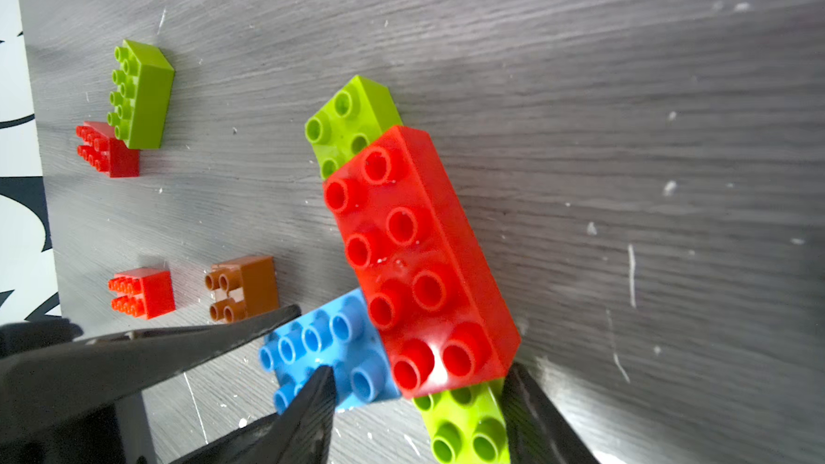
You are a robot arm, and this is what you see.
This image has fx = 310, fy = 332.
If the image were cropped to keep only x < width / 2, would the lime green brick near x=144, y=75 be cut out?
No

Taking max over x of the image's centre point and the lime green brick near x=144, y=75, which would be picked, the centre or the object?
The centre

